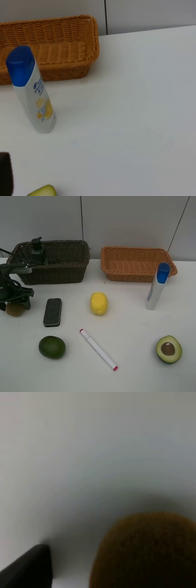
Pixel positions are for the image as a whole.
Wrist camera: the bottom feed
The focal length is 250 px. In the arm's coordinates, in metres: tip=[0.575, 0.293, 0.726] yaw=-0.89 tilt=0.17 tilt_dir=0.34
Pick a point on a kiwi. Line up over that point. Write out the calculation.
Kiwi: pixel (154, 555)
Spot straight below the gripper: (130, 551)
Error right in the image ≈ 0.007 m
Error up in the image ≈ 0.011 m
Image right, in the arm's axes = (cos(yaw), sin(yaw)) = (cos(-0.89), sin(-0.89)) = (0.629, -0.777)
Image up, in the arm's axes = (-sin(yaw), cos(yaw)) = (0.777, 0.629)
Move = error right * image right + error up * image up = 0.007 * (0.629, -0.777) + 0.011 * (0.777, 0.629) = (0.013, 0.001) m
Goal = tip + move = (0.575, 0.293) + (0.013, 0.001) = (0.588, 0.294) m
Distance to move = sqrt(0.013^2 + 0.001^2) = 0.013 m
Lined up before the move (within 0.02 m)? 0.013 < 0.02, so yes
